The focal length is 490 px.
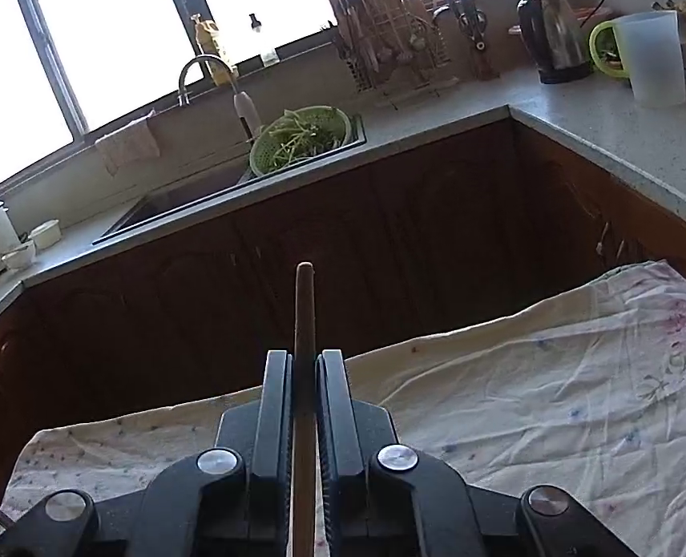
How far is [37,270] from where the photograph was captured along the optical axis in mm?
1285

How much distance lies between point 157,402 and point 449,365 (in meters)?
1.246

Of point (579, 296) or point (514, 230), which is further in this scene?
point (514, 230)

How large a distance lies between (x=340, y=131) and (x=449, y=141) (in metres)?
0.362

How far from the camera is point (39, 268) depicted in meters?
1.289

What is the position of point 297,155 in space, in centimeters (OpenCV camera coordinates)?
(-12.2, -33.5, 132.3)

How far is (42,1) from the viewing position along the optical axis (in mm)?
1534

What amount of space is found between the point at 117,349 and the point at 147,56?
1.126m

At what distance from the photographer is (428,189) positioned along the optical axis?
3.736 ft

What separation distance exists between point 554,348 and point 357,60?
1168 millimetres

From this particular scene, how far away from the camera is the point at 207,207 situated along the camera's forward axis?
116.3 cm

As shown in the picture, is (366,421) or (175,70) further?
(175,70)

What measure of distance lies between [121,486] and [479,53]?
139.7 cm

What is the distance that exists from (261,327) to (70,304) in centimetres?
57.7

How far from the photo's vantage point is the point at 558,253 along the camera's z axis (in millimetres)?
1033

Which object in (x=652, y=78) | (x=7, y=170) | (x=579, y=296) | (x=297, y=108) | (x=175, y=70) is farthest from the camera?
(x=7, y=170)

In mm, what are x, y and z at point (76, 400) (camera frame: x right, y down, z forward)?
(-828, 402, 1365)

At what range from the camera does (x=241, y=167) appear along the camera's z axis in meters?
1.532

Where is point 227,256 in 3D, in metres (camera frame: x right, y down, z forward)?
(-0.288, -0.055, 1.220)

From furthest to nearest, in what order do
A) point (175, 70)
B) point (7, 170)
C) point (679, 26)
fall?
point (7, 170) → point (175, 70) → point (679, 26)

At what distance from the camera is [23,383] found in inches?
45.78

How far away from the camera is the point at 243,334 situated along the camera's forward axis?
132.5 cm
